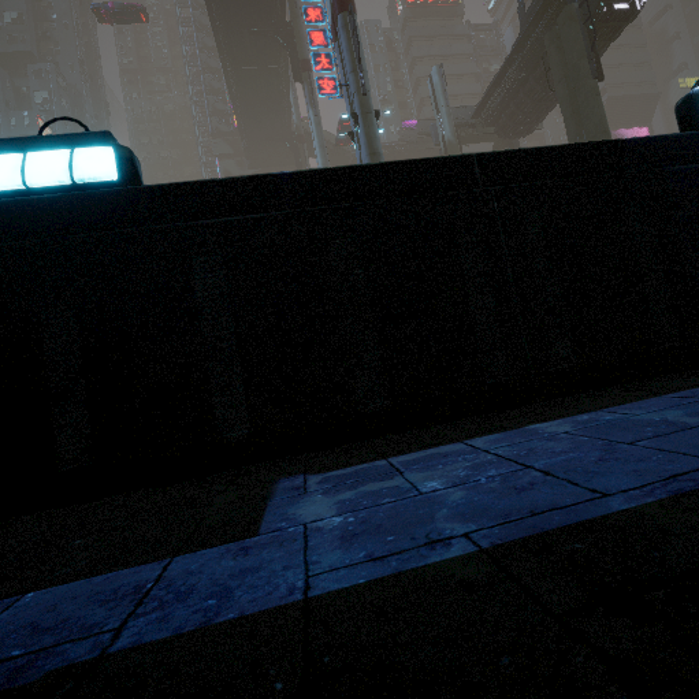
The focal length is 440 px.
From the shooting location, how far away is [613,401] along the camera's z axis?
2616mm

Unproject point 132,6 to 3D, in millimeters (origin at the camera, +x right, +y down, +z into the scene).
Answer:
(-19144, -30494, 39308)

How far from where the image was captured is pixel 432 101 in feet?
119

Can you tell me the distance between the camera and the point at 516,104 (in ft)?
93.1

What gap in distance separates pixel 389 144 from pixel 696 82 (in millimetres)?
53686

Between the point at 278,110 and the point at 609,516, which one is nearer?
the point at 609,516

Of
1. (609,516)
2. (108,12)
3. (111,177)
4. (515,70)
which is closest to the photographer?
(609,516)

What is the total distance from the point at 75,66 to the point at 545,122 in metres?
65.5

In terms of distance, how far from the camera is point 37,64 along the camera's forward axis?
2179 inches

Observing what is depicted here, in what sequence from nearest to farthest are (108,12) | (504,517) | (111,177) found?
(504,517) < (111,177) < (108,12)

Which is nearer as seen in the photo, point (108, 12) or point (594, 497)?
point (594, 497)

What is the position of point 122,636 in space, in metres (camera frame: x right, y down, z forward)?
(-0.48, 0.62, 1.01)

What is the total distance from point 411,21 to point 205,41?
2813 cm

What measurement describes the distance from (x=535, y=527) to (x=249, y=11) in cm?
4216

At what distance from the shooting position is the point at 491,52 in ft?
210

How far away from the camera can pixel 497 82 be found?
28.0 m

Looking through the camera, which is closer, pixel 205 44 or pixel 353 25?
pixel 353 25

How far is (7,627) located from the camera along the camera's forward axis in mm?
1194

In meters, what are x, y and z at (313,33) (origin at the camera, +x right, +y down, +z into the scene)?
(-1.41, -13.10, 17.84)

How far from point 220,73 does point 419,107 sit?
27420 mm

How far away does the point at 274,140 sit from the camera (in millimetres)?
49733

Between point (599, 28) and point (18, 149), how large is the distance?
28635mm

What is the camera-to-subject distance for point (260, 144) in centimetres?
5162
